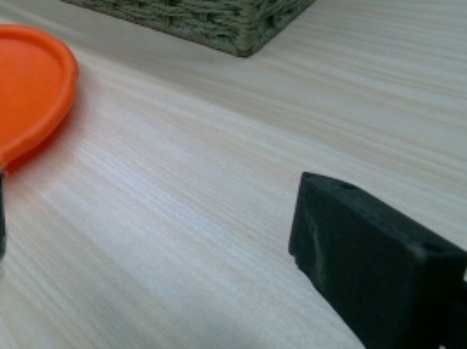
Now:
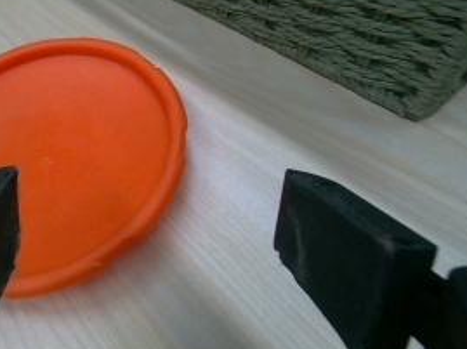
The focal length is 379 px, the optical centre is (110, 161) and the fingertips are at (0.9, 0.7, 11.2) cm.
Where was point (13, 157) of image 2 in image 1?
out of view
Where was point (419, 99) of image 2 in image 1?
[240, 36]
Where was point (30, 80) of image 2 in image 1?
out of view
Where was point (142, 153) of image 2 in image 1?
[44, 96]
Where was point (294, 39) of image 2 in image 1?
[159, 12]
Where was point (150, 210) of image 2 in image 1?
[44, 120]
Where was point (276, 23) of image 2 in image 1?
[145, 2]
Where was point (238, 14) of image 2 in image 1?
[120, 3]
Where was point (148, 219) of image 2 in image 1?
[43, 126]
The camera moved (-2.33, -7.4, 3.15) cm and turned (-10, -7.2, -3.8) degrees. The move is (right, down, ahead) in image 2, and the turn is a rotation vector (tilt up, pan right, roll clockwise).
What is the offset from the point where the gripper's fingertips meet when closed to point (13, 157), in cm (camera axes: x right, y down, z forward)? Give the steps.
Same point in image 1: out of view, so can't triangulate
Estimated depth ≈ 20.5 cm
Right of the camera = (x - centre x) * depth / focal length = (13 - 110) * 20.5 / 379 = -5.2 cm
Down from the camera = (y - centre y) * depth / focal length = (157 - 161) * 20.5 / 379 = -0.2 cm
From the fingertips = (right, down, depth) - fingertips = (-5.2, -0.2, 20.5) - (0.9, 0.7, 11.2) = (-6.1, -0.9, 9.3) cm
Would closing now pinch that exact spot? no
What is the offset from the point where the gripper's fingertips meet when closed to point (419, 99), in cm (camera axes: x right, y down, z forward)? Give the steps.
Same point in image 1: (240, 36)
Lens distortion: small
Without the rotation = (240, 36) rotated by (10, 7.2, 3.8) degrees = (321, -41)
Disparity in y = -41 - 99 = -140 px
Pixels from centre = -41 - 161 = -202 px
Depth = (focal length * move down - pixels from centre * move ahead) / disparity = (379 * (-7.4) - (-202) * 3.15) / (-140) = (-2804.6 - (-636.3)) / (-140) = -2168.3 / (-140) = 15.5 cm
Right of the camera = (x - centre x) * depth / focal length = (419 - 110) * 15.5 / 379 = 12.6 cm
Down from the camera = (y - centre y) * depth / focal length = (99 - 161) * 15.5 / 379 = -2.5 cm
From the fingertips = (right, down, depth) - fingertips = (12.6, -2.5, 15.5) - (0.9, 0.7, 11.2) = (11.7, -3.2, 4.3) cm
Would closing now pinch that exact spot? no
